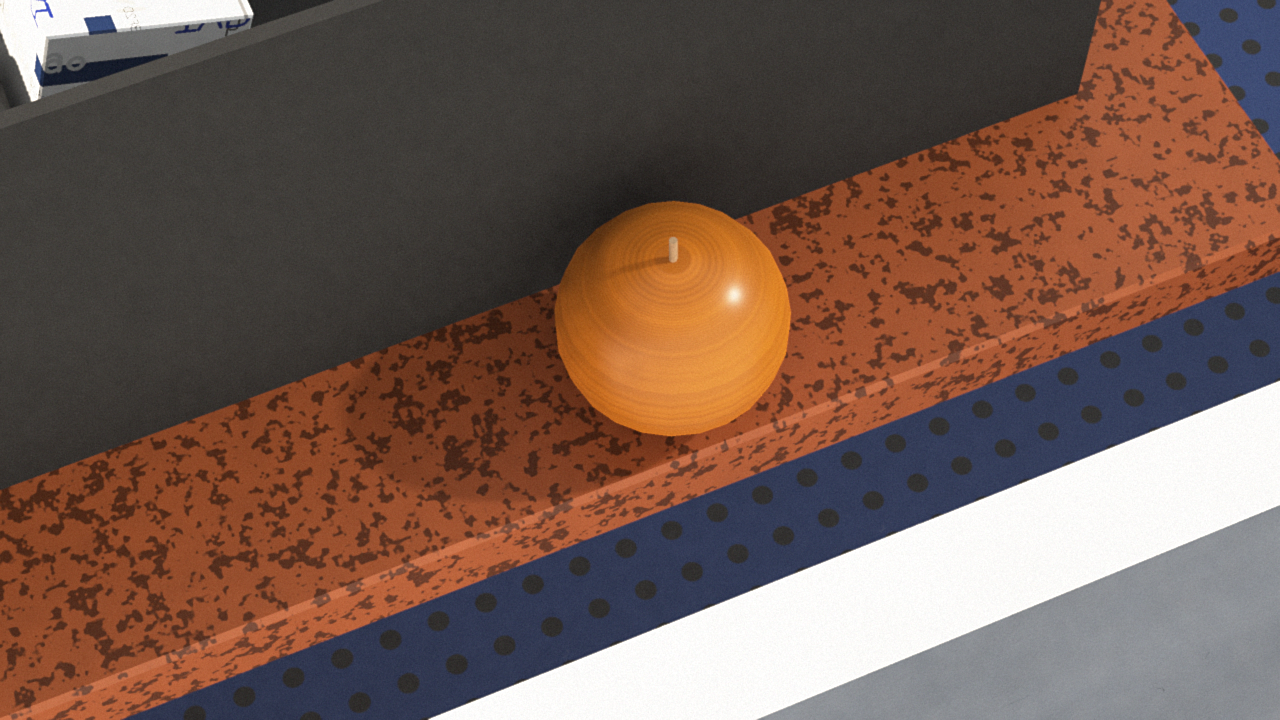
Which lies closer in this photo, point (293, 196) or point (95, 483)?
point (293, 196)

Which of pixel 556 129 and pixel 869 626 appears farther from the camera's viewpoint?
pixel 556 129

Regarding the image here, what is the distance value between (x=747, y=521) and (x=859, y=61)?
2.374 feet

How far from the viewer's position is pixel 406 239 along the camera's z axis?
73.4 centimetres

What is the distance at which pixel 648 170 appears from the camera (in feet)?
2.489

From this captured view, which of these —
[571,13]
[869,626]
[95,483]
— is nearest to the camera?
[869,626]

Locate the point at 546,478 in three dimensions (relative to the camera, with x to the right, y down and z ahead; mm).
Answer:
(-30, 38, 754)

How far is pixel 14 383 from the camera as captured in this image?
2.328 feet

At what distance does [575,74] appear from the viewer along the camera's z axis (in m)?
0.701

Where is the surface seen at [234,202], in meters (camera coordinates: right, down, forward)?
(-0.118, -0.046, 0.683)

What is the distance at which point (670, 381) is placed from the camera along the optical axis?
0.713 m

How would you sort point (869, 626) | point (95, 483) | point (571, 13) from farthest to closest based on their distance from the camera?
point (95, 483)
point (571, 13)
point (869, 626)

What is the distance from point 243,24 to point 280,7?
0.085 metres

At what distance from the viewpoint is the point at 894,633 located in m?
0.369

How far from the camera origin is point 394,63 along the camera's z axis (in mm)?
661

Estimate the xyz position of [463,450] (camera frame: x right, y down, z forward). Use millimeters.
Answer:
(-57, 29, 760)

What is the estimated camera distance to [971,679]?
388 mm

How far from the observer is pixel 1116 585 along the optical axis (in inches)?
14.94

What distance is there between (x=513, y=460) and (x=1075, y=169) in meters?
0.223

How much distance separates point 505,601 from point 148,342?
0.726 m

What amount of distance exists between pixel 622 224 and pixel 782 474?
0.757 metres

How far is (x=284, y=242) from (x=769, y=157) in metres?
0.171
